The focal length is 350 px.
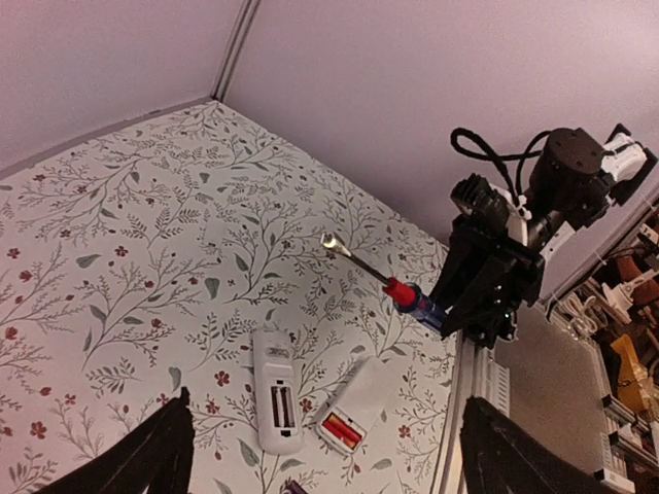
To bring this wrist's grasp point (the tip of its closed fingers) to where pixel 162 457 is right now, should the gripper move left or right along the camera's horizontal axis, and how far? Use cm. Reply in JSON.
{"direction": "left", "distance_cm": 4.3}

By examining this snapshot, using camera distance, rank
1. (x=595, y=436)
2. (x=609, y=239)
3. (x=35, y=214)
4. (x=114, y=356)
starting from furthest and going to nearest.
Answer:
(x=609, y=239) > (x=595, y=436) > (x=35, y=214) > (x=114, y=356)

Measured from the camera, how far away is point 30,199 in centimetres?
35.8

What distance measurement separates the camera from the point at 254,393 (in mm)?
341

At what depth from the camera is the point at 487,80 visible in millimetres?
615

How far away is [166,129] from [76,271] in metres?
0.372

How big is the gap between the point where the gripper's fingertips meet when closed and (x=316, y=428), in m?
0.288

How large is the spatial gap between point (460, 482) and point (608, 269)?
1270 mm

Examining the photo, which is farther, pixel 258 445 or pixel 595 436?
pixel 595 436

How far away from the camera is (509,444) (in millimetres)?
65

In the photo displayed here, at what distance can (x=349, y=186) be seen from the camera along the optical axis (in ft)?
2.467

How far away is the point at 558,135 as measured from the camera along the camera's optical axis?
25.9 centimetres

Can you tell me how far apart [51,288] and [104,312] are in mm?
70

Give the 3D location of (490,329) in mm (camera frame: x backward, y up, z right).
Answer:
(-584, -161, 301)

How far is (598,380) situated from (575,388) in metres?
0.176

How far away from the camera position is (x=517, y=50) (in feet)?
1.839

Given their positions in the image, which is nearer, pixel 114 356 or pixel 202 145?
pixel 114 356

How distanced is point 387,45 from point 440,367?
0.625m

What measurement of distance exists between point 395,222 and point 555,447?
551 millimetres

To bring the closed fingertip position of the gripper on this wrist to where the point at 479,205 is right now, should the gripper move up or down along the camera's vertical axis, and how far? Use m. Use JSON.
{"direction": "up", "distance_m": 0.078}

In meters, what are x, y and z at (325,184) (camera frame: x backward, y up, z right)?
(-0.711, 0.117, -0.001)

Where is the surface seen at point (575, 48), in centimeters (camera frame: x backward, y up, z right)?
(-50.8, 38.8, 49.8)

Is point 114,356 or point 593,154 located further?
point 114,356

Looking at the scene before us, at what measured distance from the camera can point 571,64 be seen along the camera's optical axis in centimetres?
52.6

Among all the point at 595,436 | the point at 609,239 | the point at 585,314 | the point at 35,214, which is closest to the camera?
the point at 35,214

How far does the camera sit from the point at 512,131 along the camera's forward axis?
0.643 m

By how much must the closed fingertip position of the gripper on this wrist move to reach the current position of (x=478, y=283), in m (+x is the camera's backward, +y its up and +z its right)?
(-0.177, 0.018, 0.125)
